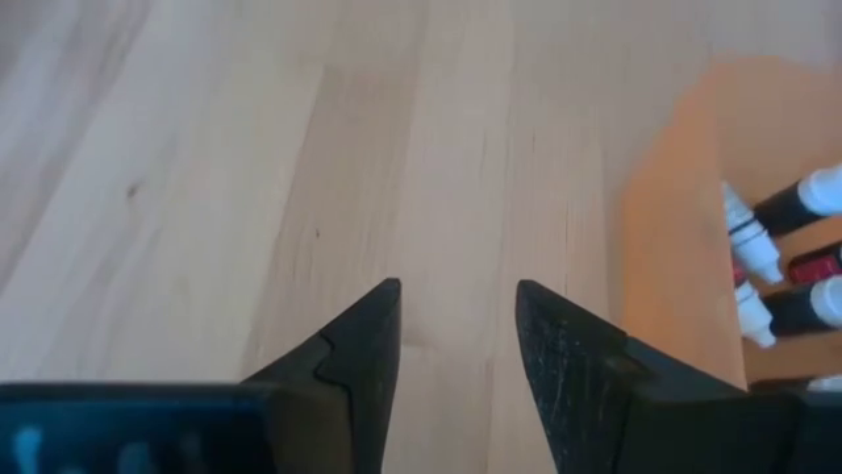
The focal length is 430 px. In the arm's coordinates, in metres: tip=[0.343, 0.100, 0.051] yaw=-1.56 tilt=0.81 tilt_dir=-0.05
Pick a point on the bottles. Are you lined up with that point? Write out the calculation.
Bottles: at (779, 210)
Where the gripper would land if lowered vertically: (439, 352)
Error right in the image ≈ 0.149 m
Error up in the image ≈ 0.060 m
Image right, in the arm's axes = (cos(yaw), sin(yaw)) = (cos(-1.56), sin(-1.56)) = (0.011, -1.000)
Image up, in the arm's axes = (-sin(yaw), cos(yaw)) = (1.000, 0.011)
Move = error right × image right + error up × image up = 0.149 × (0.011, -1.000) + 0.060 × (1.000, 0.011) = (0.062, -0.148) m
New position = tip + move = (0.343, 0.100) + (0.062, -0.148) = (0.405, -0.048) m
Distance to move = √(0.062² + (-0.148)²) = 0.160 m
Lined up (within 0.02 m)? 0.160 ≥ 0.02, so no
